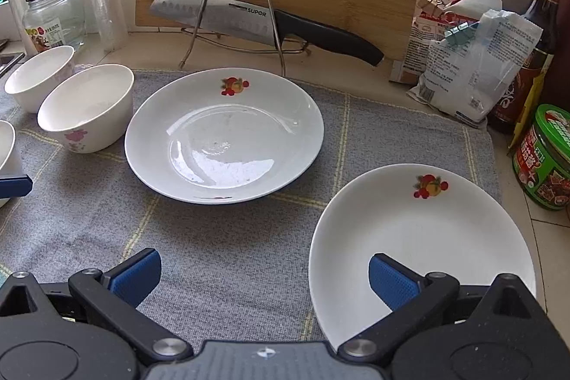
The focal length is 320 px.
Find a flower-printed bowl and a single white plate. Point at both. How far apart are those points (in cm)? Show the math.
Flower-printed bowl: at (86, 106), depth ≈ 32.5 cm
Single white plate: at (224, 137), depth ≈ 31.3 cm
Gap in the image plane ≈ 17.3 cm
Depth gap = 32.5 - 31.3 = 1.2 cm
Total distance = √(gap in the image plane² + depth gap²) = √(17.3² + 1.2²) = 17.3 cm
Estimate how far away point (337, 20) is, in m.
0.331
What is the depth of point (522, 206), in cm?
26.5
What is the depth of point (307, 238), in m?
0.249
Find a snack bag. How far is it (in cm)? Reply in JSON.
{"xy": [471, 67], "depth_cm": 29.8}
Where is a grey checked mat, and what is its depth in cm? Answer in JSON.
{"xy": [233, 250], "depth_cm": 24.1}
